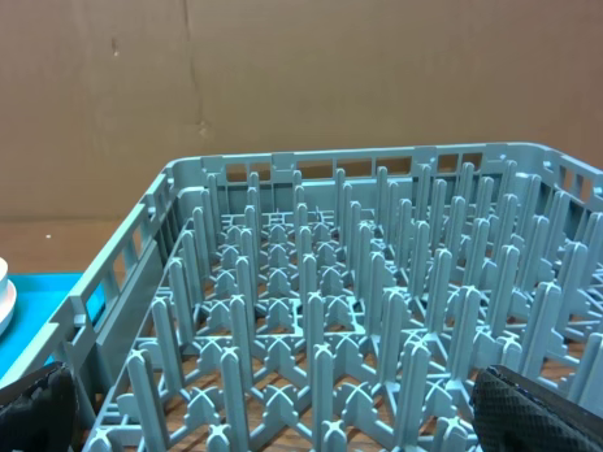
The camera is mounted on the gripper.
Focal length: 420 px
Does the TCP fall short of the grey dish rack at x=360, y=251 after 60 cm along its heading? Yes or no?
=> no
Operator check: the grey dish rack left or right of TCP?
=> right
